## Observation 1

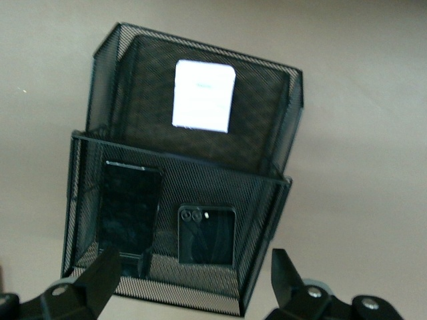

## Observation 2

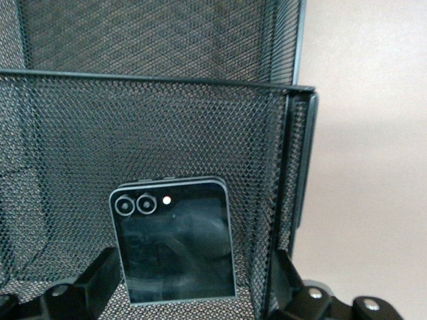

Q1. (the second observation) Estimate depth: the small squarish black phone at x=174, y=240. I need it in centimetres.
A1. Around 16.2 centimetres.

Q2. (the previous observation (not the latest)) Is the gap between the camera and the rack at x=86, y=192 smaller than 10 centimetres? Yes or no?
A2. No.

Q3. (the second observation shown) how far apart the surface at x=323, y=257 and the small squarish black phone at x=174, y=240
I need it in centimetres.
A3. Around 23.9 centimetres.

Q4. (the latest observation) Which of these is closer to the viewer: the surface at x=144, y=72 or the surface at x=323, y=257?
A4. The surface at x=144, y=72.

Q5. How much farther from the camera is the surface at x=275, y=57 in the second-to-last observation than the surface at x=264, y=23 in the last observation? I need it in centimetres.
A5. 14.2 centimetres.

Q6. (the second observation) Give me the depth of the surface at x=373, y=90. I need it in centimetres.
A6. Around 27.3 centimetres.

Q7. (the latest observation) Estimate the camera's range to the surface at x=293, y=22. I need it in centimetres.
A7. Around 15.3 centimetres.

